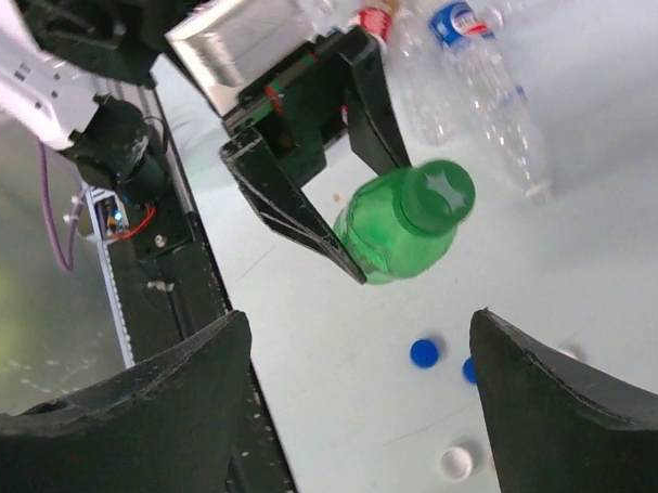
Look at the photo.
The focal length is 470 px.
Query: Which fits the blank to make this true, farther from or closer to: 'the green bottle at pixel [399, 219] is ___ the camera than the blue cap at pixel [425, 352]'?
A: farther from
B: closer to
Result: B
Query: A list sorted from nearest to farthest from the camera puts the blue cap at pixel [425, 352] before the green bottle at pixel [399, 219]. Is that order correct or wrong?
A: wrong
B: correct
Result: A
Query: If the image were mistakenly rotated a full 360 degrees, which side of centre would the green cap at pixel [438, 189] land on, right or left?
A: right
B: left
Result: A
